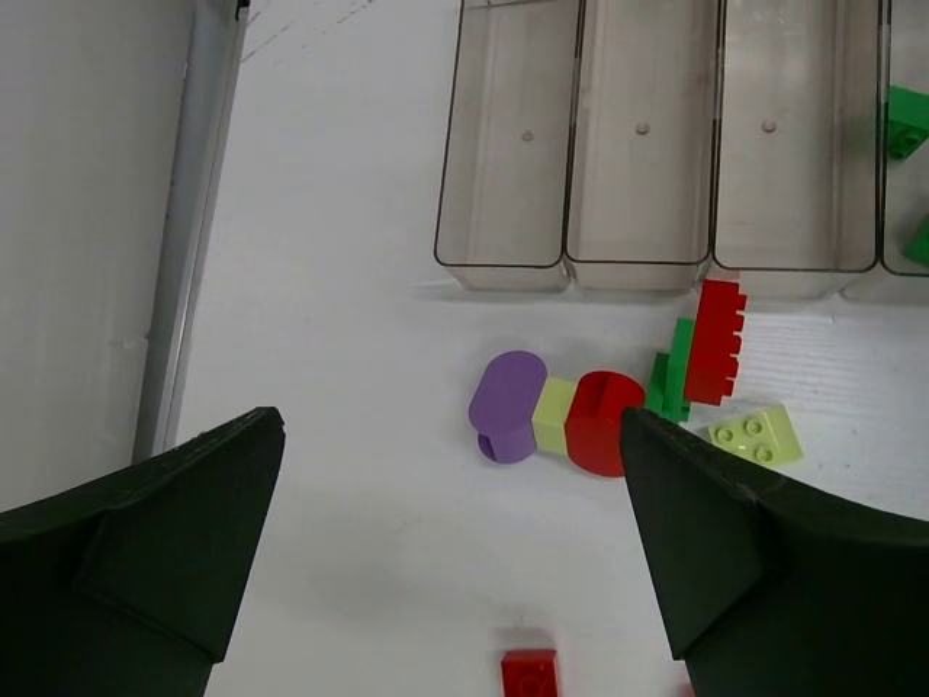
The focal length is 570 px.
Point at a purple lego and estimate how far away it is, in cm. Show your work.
Pixel: (507, 404)
Endpoints: (496, 461), (514, 351)
Size in pixels = √((514 - 496)² + (461 - 351)²) = 111 px
Real size ≈ 6.8 cm
Depth = focal length × real size / size in pixels = 570 × 6.8 / 111 = 34.9 cm
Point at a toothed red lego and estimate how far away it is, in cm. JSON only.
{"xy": [716, 341], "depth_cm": 29.5}
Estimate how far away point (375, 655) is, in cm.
37.5
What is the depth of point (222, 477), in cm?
11.7
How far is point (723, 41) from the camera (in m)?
0.371
